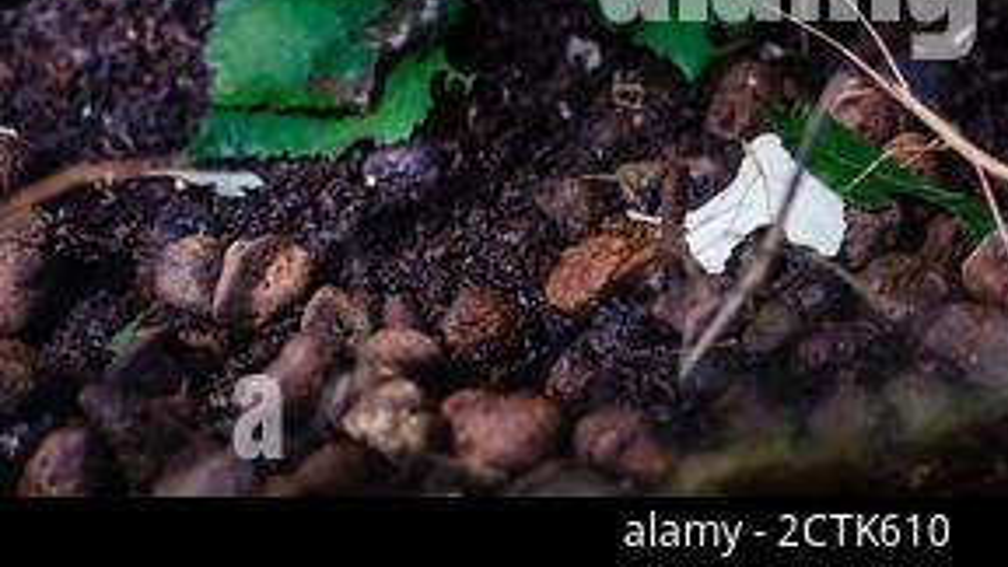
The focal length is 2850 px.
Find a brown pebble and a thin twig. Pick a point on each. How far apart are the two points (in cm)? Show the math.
Brown pebble: at (502, 428), depth: about 44.4 cm
Thin twig: at (957, 134), depth: about 48.4 cm
Gap across the image: about 8.5 cm
Depth gap = 48.4 - 44.4 = 4.0 cm
Distance = sqrt(gap across the image^2 + depth gap^2) = sqrt(8.5^2 + 4.0^2) = 9.4 cm
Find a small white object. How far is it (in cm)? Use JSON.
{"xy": [764, 208], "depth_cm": 47.9}
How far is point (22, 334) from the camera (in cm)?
47.2
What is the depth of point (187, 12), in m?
0.532
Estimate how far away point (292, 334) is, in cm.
47.4
